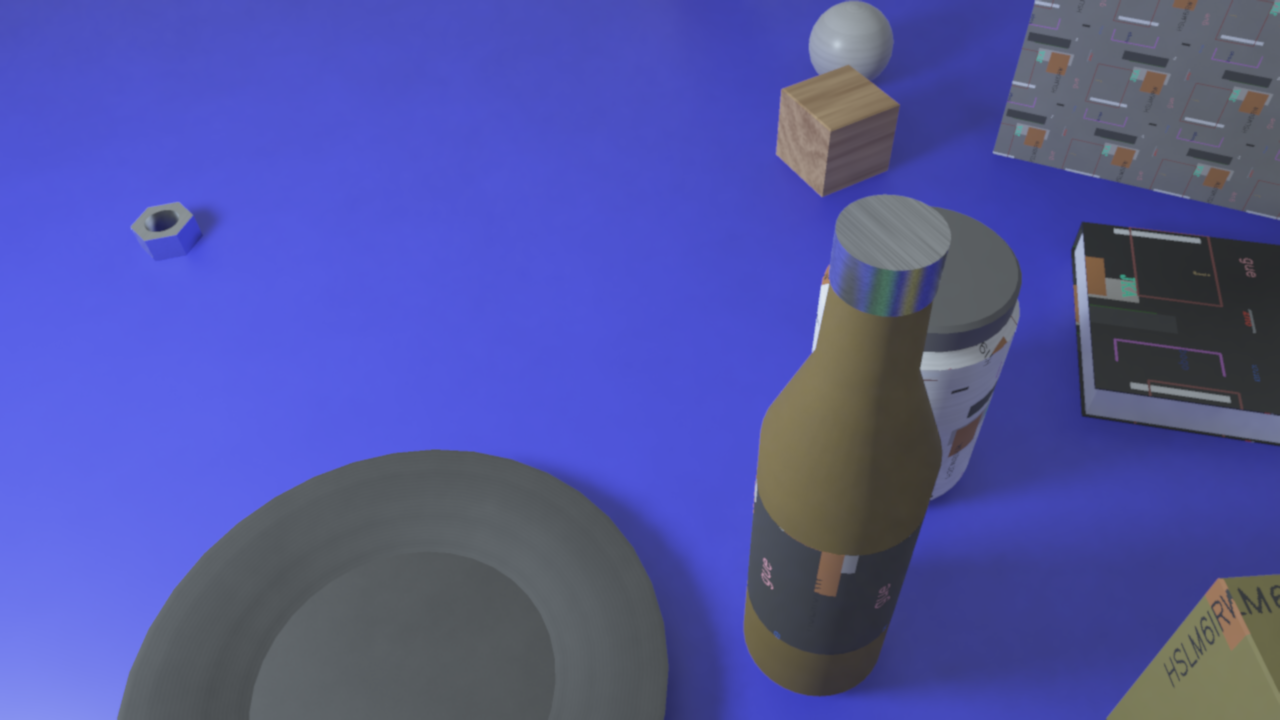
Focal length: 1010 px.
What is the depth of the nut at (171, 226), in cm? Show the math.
Physical span ≈ 3.4 cm
Edge pixels: (147, 251), (187, 211)
Span in pixels = √((187 − 147)² + (251 − 211)²) = 57 px
Distance from the camera = focal length × physical span ÷ span in pixels = 1010 × 3.4 ÷ 57 = 60.2 cm
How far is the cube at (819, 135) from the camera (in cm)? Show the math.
Physical span ≈ 8.4 cm
Edge pixels: (776, 153), (899, 104)
Span in pixels = √((899 − 776)² + (153 − 104)²) = 132 px
Distance from the camera = focal length × physical span ÷ span in pixels = 1010 × 8.4 ÷ 132 = 64.3 cm
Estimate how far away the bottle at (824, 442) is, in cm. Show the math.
Physical span ≈ 5.7 cm
Edge pixels: (760, 436), (941, 454)
Span in pixels = √((941 − 760)² + (454 − 436)²) = 182 px
Distance from the camera = focal length × physical span ÷ span in pixels = 1010 × 5.7 ÷ 182 = 31.6 cm
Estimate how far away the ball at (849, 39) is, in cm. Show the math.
Physical span ≈ 5.4 cm
Edge pixels: (811, 34), (892, 45)
Span in pixels = √((892 − 811)² + (45 − 34)²) = 82 px
Distance from the camera = focal length × physical span ÷ span in pixels = 1010 × 5.4 ÷ 82 = 66.5 cm
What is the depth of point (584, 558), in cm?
45.1
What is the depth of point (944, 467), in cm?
45.6
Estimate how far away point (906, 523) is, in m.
0.327
